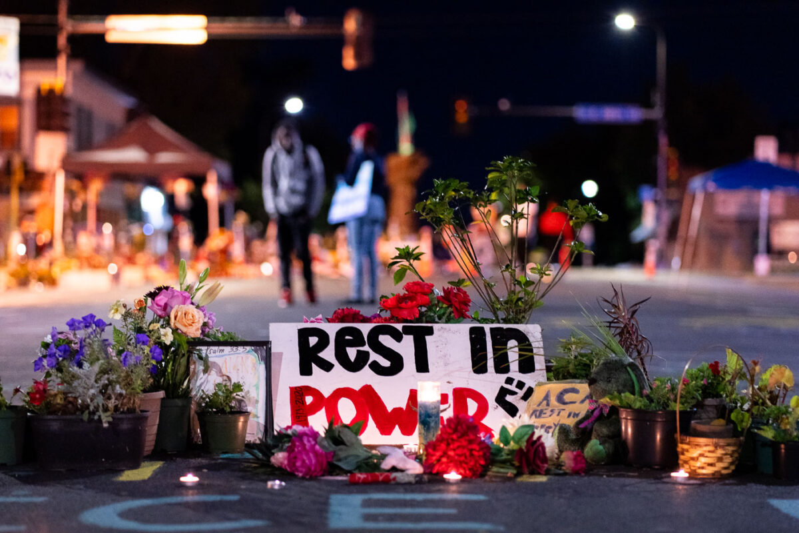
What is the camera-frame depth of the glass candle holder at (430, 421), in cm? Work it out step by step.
Edge pixels: (422, 381), (422, 452)
Physical size parallel to the image plane: about 37.0 cm
Size in pixels = 452 - 381 = 71 px
Focal length: about 1220 px
Depth = focal length * physical size / size in pixels = 1220 * 37.0 / 71 = 635.8 cm
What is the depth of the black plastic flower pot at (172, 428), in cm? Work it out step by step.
Edge pixels: (178, 398), (170, 453)
Physical size parallel to the image plane: about 31.0 cm
Size in pixels = sqrt((178 - 170)^2 + (453 - 398)^2) = 56 px
Depth = focal length * physical size / size in pixels = 1220 * 31.0 / 56 = 675.4 cm
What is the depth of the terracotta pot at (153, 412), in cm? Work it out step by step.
Edge pixels: (157, 391), (144, 456)
Physical size parallel to the image plane: about 35.5 cm
Size in pixels = sqrt((157 - 144)^2 + (456 - 391)^2) = 66 px
Depth = focal length * physical size / size in pixels = 1220 * 35.5 / 66 = 656.2 cm
